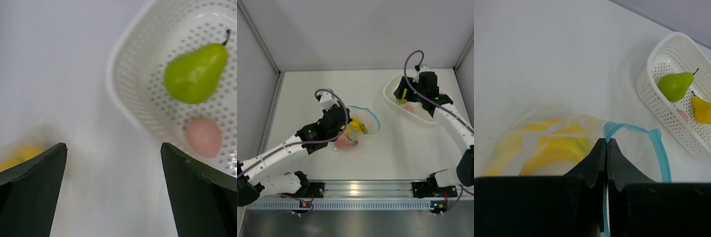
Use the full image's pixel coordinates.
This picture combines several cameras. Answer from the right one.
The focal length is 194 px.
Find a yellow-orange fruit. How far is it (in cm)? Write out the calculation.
Position in the image: (704, 109)
Edge pixels: (698, 122), (708, 102)
Size in pixels = √((708 − 698)² + (122 − 102)²) = 22 px
True size ≈ 6.4 cm
Depth = focal length × true size ÷ size in pixels = 194 × 6.4 ÷ 22 = 56.4 cm
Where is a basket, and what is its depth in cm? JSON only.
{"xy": [652, 104], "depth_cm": 46.7}
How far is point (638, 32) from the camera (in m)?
0.568
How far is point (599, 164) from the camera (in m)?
0.093
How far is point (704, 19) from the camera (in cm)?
62.8
